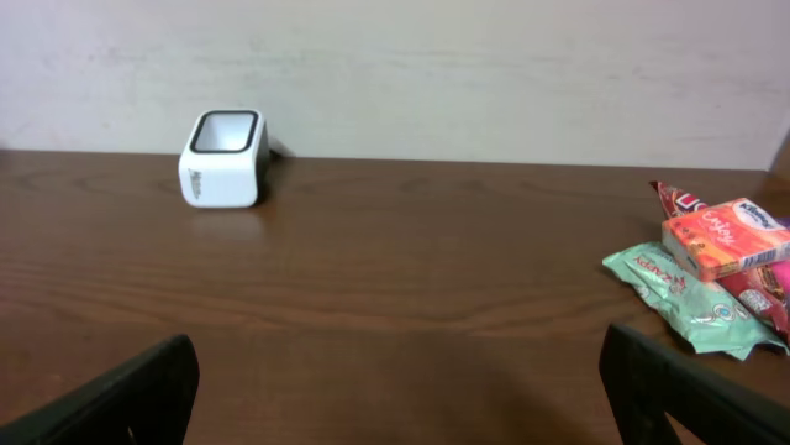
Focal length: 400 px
> How far do the arm's fingertips sit from the red snack packet near column 753, row 286? Answer in a sentence.
The red snack packet near column 753, row 286 is 0.351m away.
> what sideways move puts the gripper in line with the orange box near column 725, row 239? Tell me briefly.
Looks like 0.267m right.
> Fingertips to the green packet near column 695, row 304: how far? Tell me briefly.
Approximately 0.328m.
> If the end effector travels 0.1m straight along where it's pointed, does it stop short of the orange box? Write 1 for yes and 0 for no.
1
